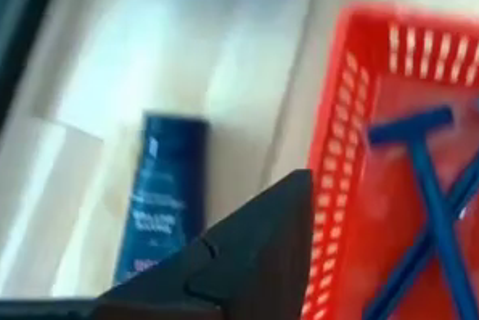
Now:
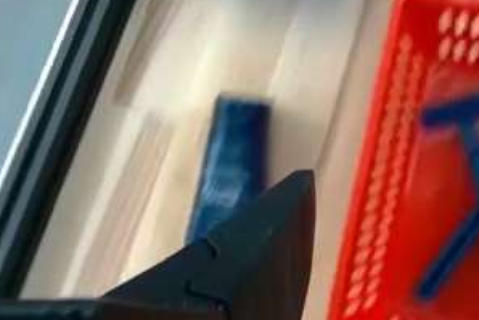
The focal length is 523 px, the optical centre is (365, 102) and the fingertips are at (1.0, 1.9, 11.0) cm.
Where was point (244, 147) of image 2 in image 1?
[178, 170]
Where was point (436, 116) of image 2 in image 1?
[385, 134]
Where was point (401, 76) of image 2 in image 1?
[348, 93]
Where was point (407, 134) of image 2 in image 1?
[354, 153]
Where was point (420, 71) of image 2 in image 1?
[368, 88]
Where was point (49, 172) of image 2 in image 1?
out of view
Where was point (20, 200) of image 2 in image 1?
out of view
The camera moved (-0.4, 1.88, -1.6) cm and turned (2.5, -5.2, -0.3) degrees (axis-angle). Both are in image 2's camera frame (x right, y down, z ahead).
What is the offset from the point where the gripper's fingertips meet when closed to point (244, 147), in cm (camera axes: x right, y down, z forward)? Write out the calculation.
Same point in image 1: (178, 170)
Lens distortion: small
Corrected for the turn = (178, 170) rotated by (-2.5, 5.2, 0.3) degrees = (229, 190)
Shift in y = 190 - 147 = 43 px
Pixels from centre = 190 - 102 = 88 px
Depth = (focal length * move down - pixels from centre * move ahead) / shift = (523 * 1.88 - 88 * (-1.6)) / 43 = (983.24 - (-140.8)) / 43 = 1124.04 / 43 = 26.1 cm
Right of the camera = (x - centre x) * depth / focal length = (244 - 365) * 26.1 / 523 = -6.0 cm
Down from the camera = (y - centre y) * depth / focal length = (147 - 102) * 26.1 / 523 = 2.2 cm
From the fingertips = (right, down, depth) - fingertips = (-6.0, 2.2, 26.1) - (1.0, 1.9, 11.0) = (-7.0, 0.3, 15.1) cm
If I closed now, would that point be between the fingertips? no
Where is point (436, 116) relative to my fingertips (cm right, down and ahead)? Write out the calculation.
Same point in image 1: (385, 134)
Lens distortion: small
Corrected for the turn = (385, 134) rotated by (-2.5, 5.2, 0.3) degrees = (433, 158)
Shift in y = 158 - 116 = 42 px
Pixels from centre = 158 - 102 = 56 px
Depth = (focal length * move down - pixels from centre * move ahead) / shift = (523 * 1.88 - 56 * (-1.6)) / 42 = (983.24 - (-89.6)) / 42 = 1072.84 / 42 = 25.5 cm
Right of the camera = (x - centre x) * depth / focal length = (436 - 365) * 25.5 / 523 = 3.5 cm
Down from the camera = (y - centre y) * depth / focal length = (116 - 102) * 25.5 / 523 = 0.7 cm
From the fingertips = (right, down, depth) - fingertips = (3.5, 0.7, 25.5) - (1.0, 1.9, 11.0) = (2.5, -1.2, 14.5) cm
If I closed now, would that point be between the fingertips? no
